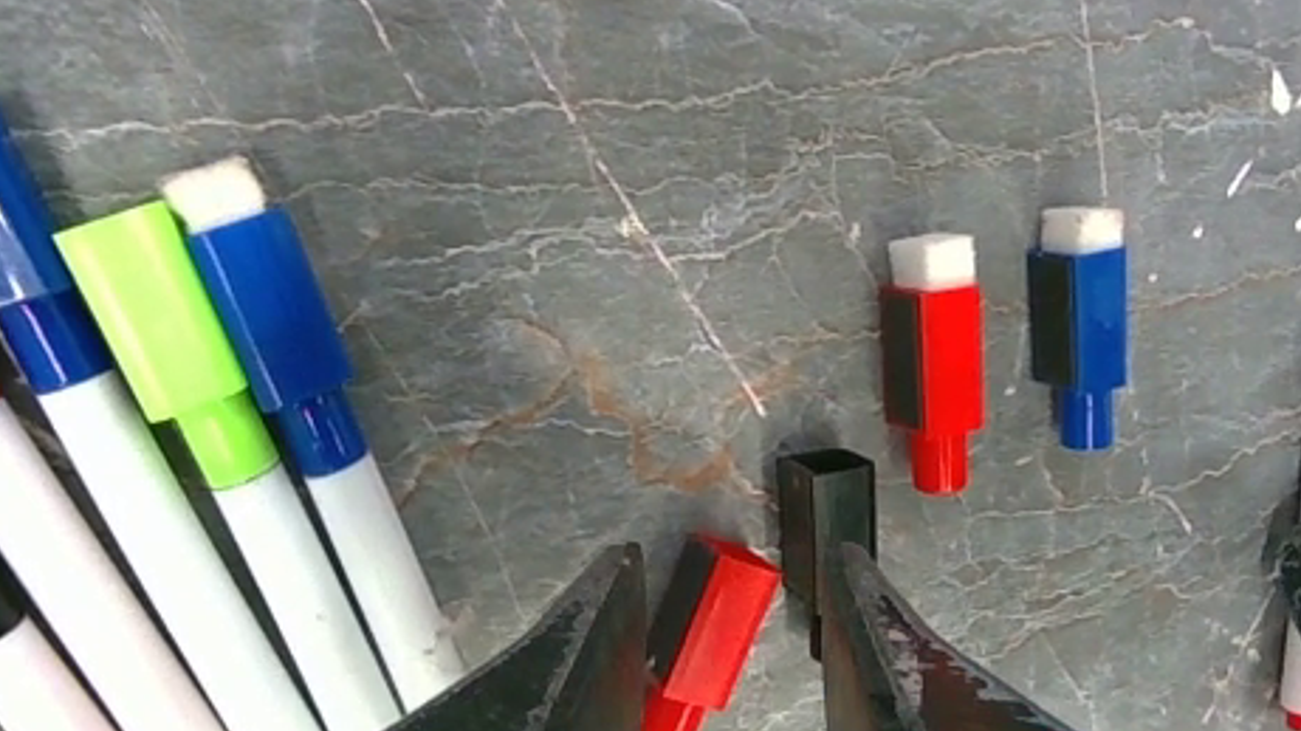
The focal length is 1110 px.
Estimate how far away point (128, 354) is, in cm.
12.6
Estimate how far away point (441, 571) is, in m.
0.158
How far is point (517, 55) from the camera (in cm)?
14.8
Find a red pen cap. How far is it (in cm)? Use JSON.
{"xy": [721, 591], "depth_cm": 16.3}
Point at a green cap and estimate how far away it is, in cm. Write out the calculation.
Pixel: (131, 266)
Edge pixels: (110, 218), (234, 484)
Size in pixels = sqrt((234 - 110)^2 + (484 - 218)^2) = 293 px
Real size: about 3.4 cm
Depth = focal length * real size / size in pixels = 1110 * 3.4 / 293 = 12.9 cm
